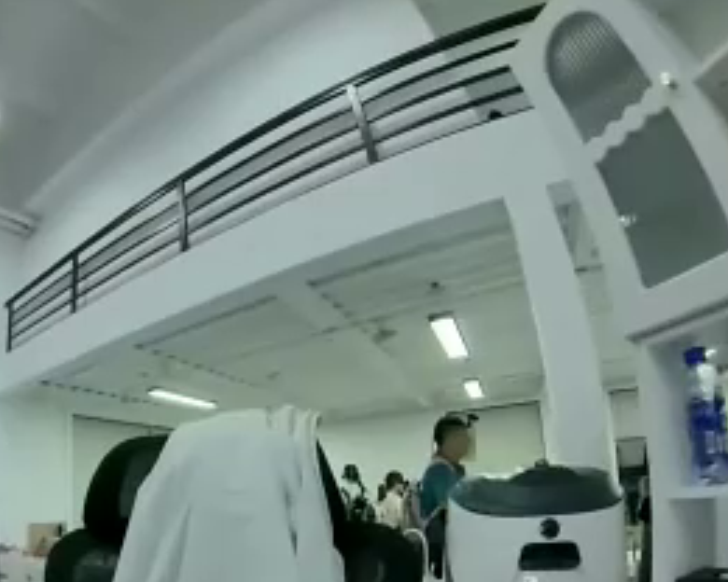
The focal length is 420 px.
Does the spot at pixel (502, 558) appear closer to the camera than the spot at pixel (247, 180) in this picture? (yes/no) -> Yes.
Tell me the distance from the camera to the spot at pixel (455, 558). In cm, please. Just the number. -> 116.8
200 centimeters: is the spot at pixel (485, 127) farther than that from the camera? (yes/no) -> Yes.
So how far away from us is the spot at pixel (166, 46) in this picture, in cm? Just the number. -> 389.5
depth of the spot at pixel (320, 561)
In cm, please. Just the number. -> 38.9
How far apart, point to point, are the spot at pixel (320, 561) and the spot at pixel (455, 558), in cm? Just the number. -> 97.8
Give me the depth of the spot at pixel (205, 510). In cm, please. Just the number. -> 39.9
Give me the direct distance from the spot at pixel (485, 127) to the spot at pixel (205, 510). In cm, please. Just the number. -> 254.7
